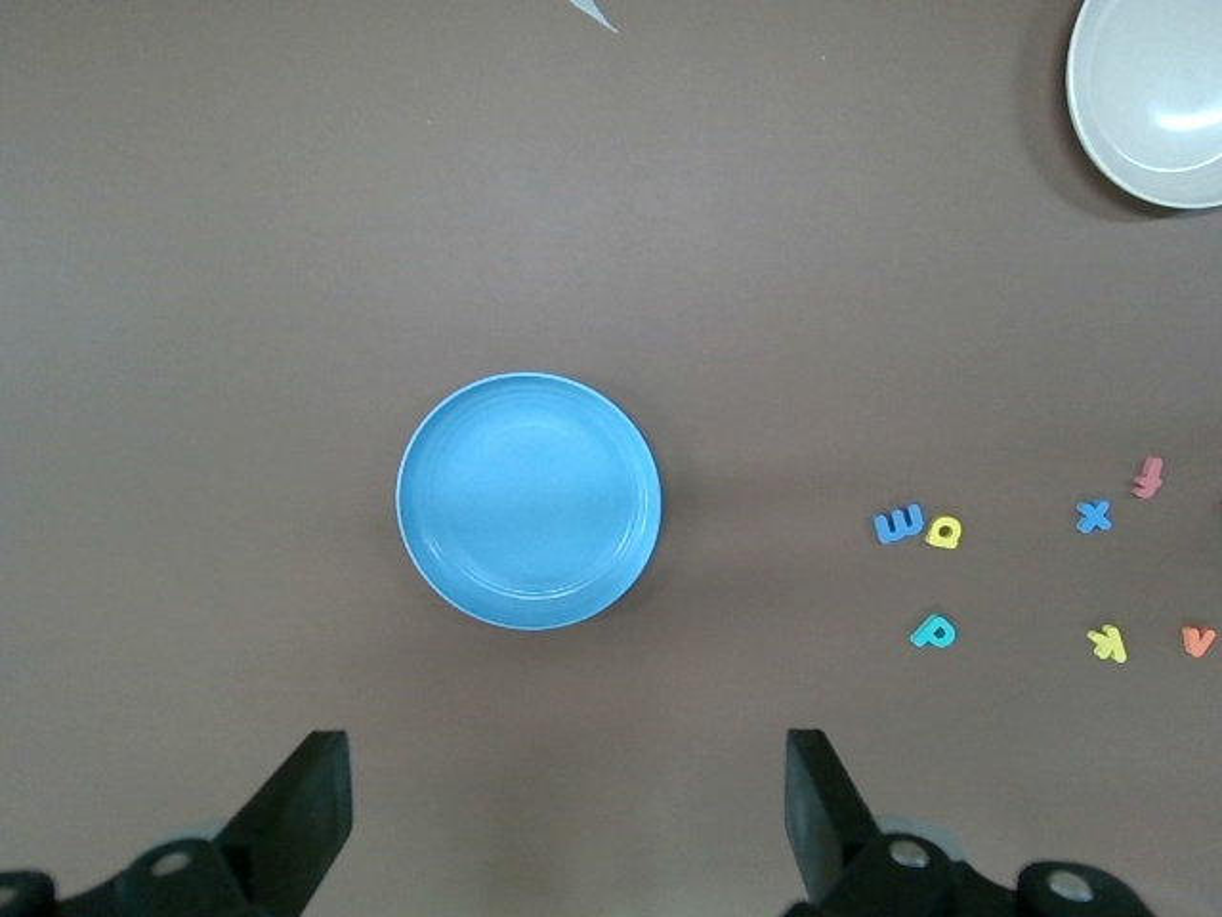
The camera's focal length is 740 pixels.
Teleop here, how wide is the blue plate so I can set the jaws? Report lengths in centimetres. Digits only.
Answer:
19.6
